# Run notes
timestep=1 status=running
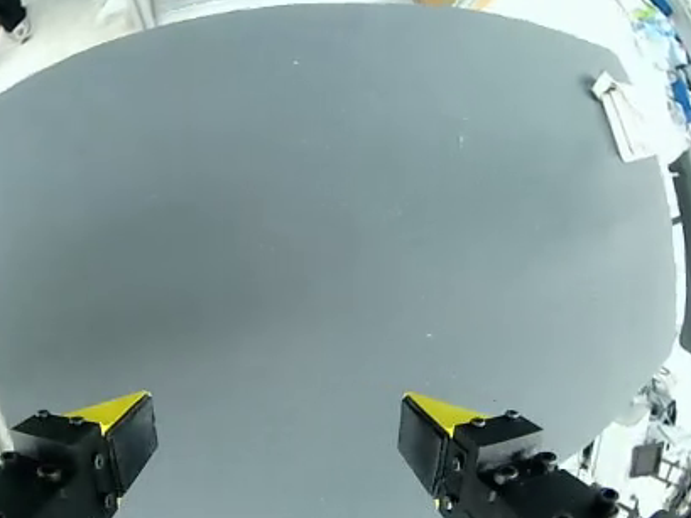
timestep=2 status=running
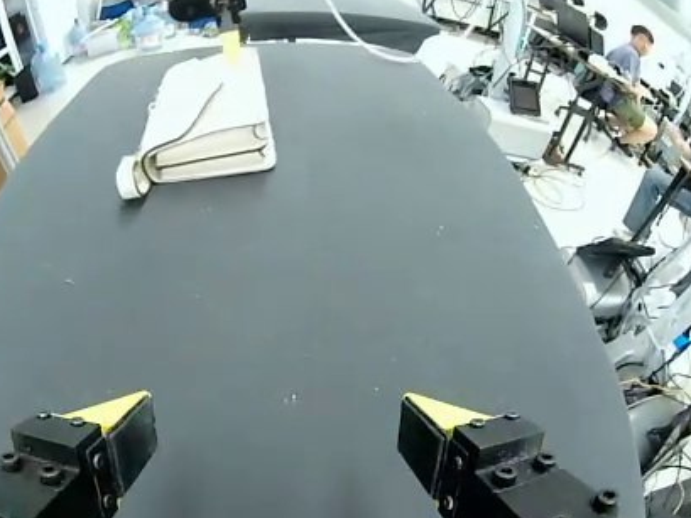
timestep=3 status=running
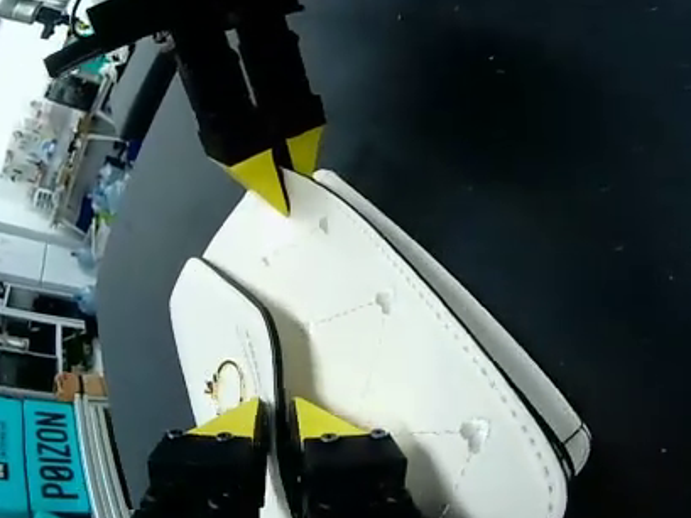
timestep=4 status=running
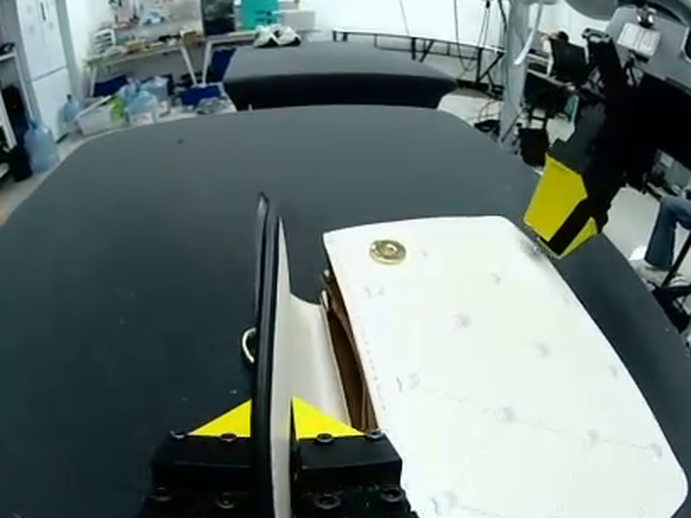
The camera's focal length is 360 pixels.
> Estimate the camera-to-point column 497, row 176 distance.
0.42 meters.
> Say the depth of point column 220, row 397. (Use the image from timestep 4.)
0.17 meters.
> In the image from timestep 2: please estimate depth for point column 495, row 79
1.67 meters.
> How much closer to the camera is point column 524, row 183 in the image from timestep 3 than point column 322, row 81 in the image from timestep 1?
0.22 meters.
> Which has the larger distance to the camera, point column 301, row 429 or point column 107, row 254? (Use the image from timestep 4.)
Point column 107, row 254.
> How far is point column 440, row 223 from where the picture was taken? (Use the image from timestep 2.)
0.36 meters.
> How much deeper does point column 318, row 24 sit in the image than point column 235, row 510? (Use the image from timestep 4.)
3.45 meters.
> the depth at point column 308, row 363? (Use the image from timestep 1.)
0.33 meters.
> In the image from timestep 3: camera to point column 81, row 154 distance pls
3.18 meters.
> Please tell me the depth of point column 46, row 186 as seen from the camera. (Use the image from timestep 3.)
3.23 meters.
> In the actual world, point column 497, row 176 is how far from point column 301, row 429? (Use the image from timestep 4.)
0.42 meters.
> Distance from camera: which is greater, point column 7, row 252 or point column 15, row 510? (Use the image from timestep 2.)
Point column 7, row 252.
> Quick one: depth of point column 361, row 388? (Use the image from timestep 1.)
0.34 meters.
